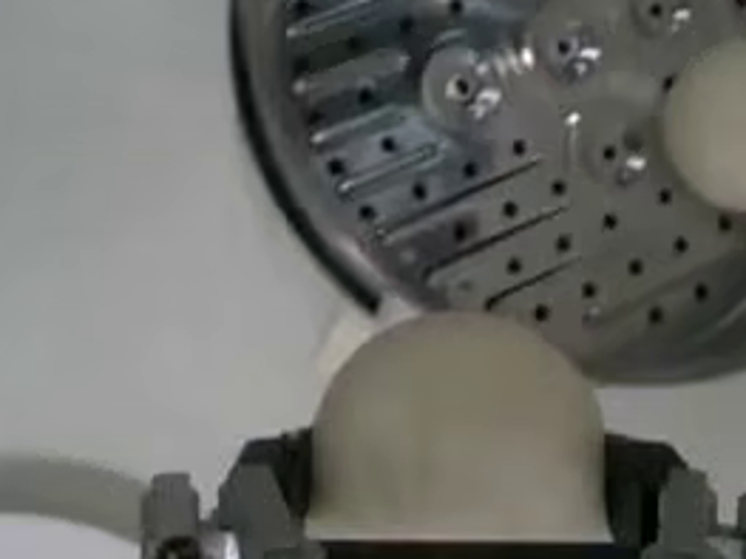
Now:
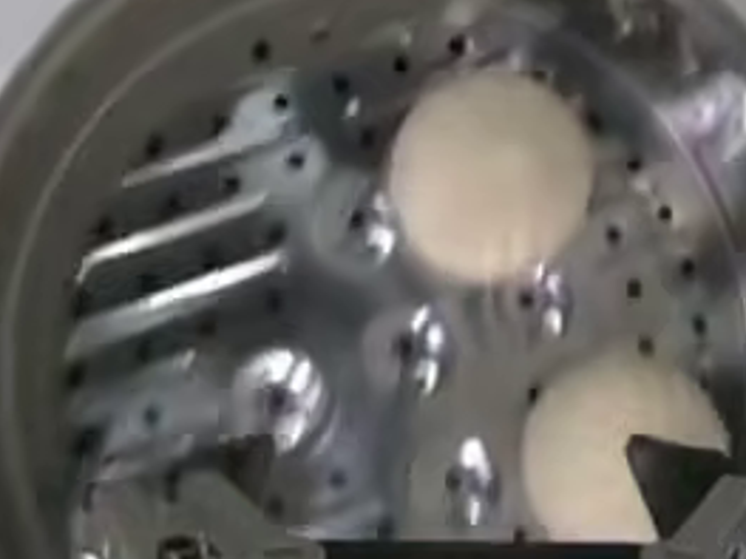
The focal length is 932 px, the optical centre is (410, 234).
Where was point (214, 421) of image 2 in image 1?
[417, 101]
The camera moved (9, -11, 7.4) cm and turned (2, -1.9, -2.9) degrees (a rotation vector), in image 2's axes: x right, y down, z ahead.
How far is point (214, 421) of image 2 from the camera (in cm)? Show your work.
Same point in image 1: (417, 101)
Lens distortion: small
Without the rotation = (417, 101) rotated by (-2, 1.9, 2.9) degrees = (454, 135)
Shift in y = 135 - 421 = -286 px
Pixels from centre = 135 - 234 = -99 px
Depth = (focal length * move down - pixels from centre * move ahead) / shift = (932 * (-11) - (-99) * 7.4) / (-286) = (-10252 - (-732.6)) / (-286) = -9519.4 / (-286) = 33.3 cm
